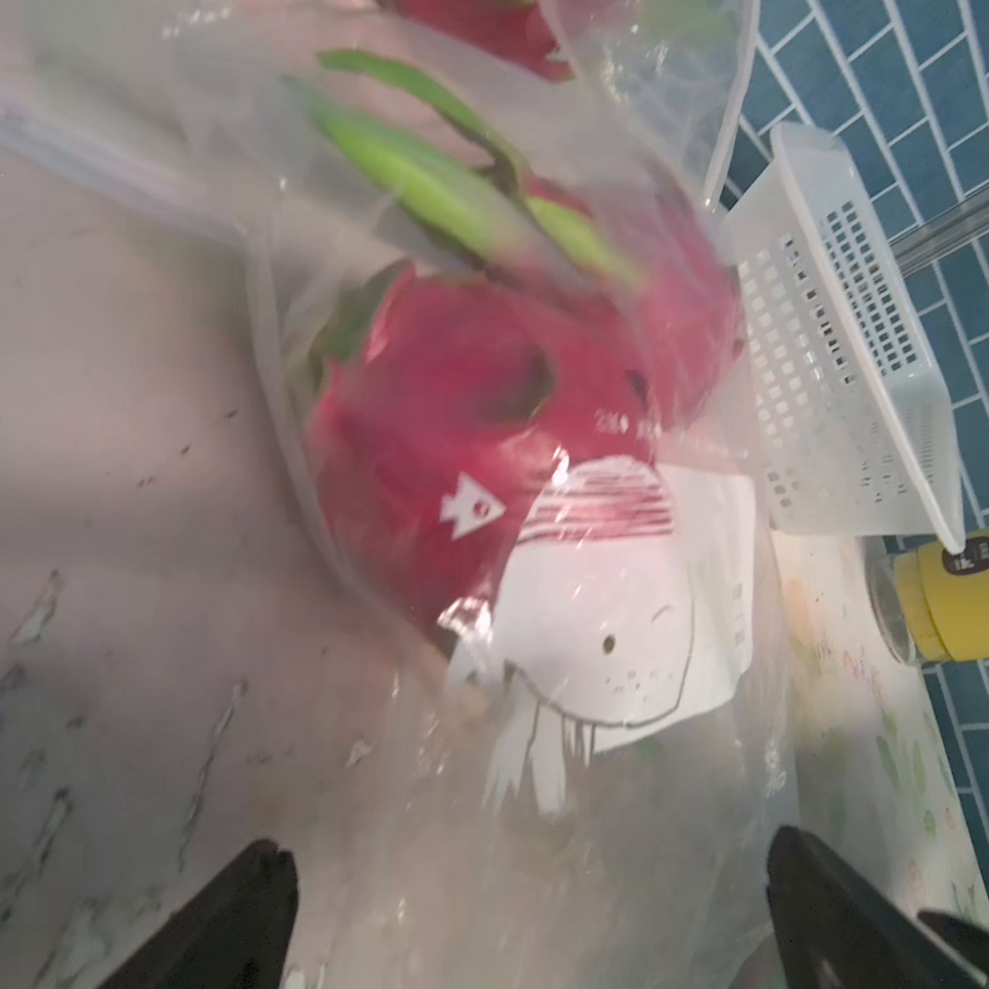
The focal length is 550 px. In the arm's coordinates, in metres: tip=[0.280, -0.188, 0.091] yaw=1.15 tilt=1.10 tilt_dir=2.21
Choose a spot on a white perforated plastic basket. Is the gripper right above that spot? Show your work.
White perforated plastic basket: at (854, 400)
Where the gripper would land: (322, 828)
Error right in the picture ~ 0.253 m
Error up in the picture ~ 0.208 m
Picture right, in the arm's axes = (cos(yaw), sin(yaw)) = (cos(1.15), sin(1.15)) = (0.408, 0.913)
Picture up, in the arm's axes = (-sin(yaw), cos(yaw)) = (-0.913, 0.408)
Move = error right * picture right + error up * picture up = 0.253 * (0.408, 0.913) + 0.208 * (-0.913, 0.408) = (-0.087, 0.316) m
New position = tip + move = (0.280, -0.188) + (-0.087, 0.316) = (0.193, 0.128) m
Length of the move = sqrt((-0.087)**2 + 0.316**2) = 0.328 m
Lined up (within 0.02 m)? 0.328 >= 0.02, so no
